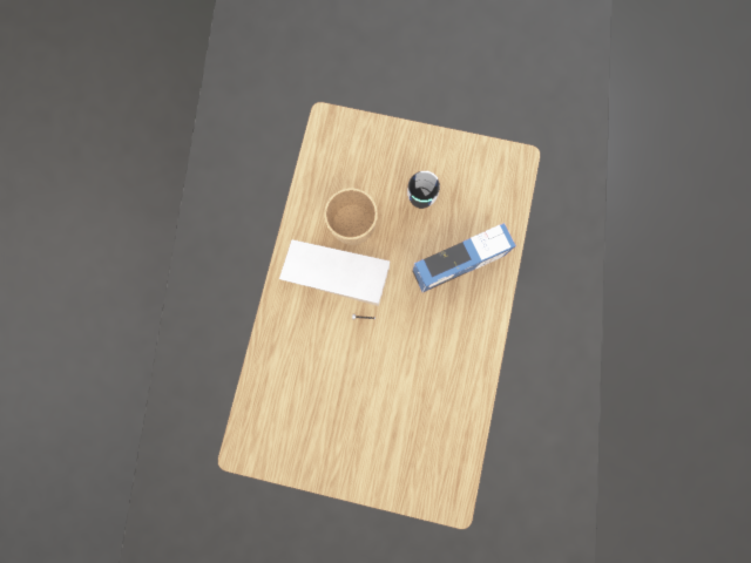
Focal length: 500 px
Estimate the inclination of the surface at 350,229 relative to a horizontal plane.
Roughly 0°

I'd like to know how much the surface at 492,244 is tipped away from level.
Roughly 0°

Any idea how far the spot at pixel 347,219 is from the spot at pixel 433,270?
Roughly 18.5 centimetres

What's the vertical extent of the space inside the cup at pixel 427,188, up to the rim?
Roughly 5.9 centimetres

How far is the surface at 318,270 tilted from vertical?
Roughly 75°

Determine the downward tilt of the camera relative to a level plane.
Roughly 81°

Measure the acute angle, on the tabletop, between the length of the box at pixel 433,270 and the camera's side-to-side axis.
Roughly 24°

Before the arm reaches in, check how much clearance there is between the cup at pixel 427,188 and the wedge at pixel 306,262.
Roughly 10.7 centimetres

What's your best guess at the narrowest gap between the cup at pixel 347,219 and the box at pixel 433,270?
Roughly 8.8 centimetres

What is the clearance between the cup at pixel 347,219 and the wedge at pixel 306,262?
Roughly 1.4 centimetres

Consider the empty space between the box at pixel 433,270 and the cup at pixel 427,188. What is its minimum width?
Roughly 8.4 centimetres

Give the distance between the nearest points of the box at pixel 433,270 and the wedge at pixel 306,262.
Roughly 3.9 centimetres

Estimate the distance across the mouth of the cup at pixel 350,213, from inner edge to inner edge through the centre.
Roughly 7.9 centimetres

